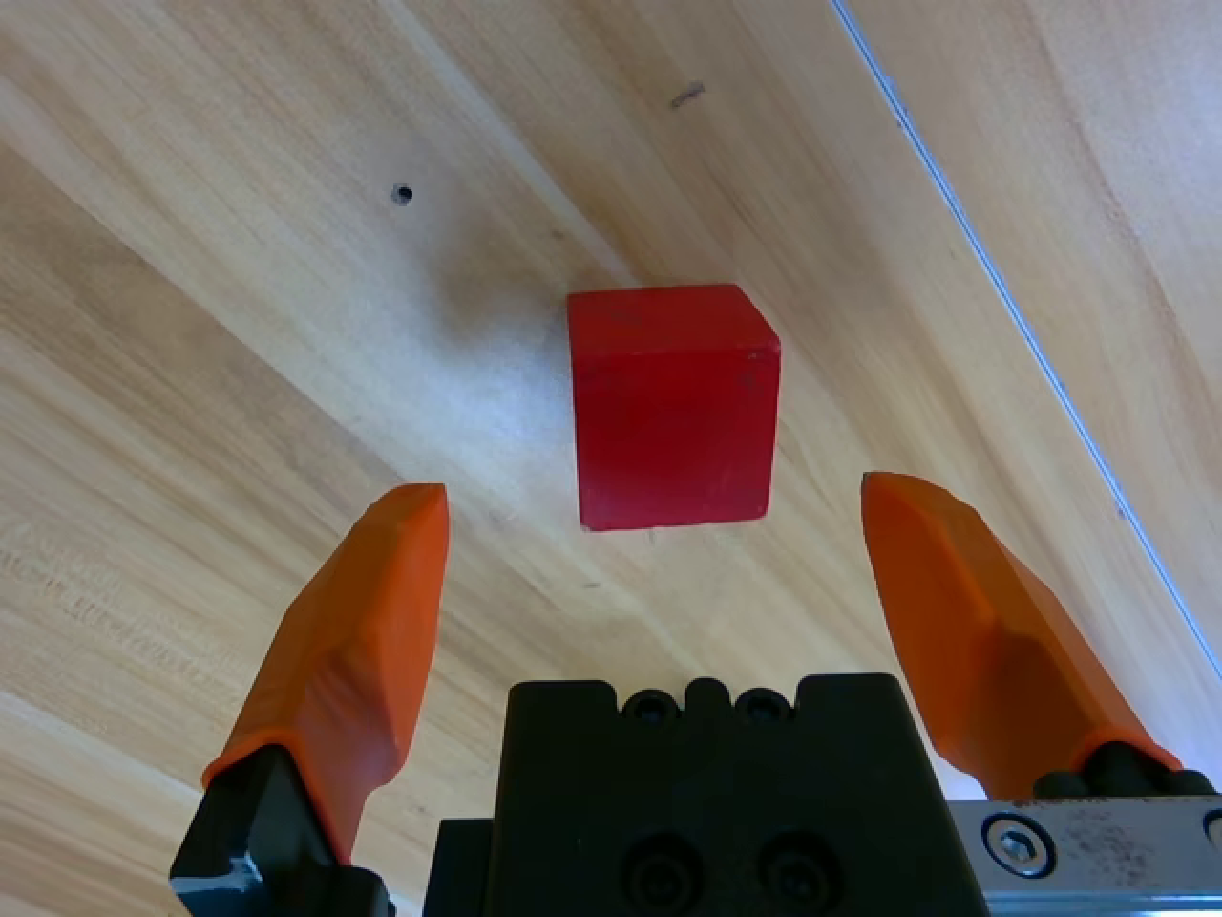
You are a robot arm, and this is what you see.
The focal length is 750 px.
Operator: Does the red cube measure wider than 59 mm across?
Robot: no
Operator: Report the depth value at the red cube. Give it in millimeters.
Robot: around 144 mm
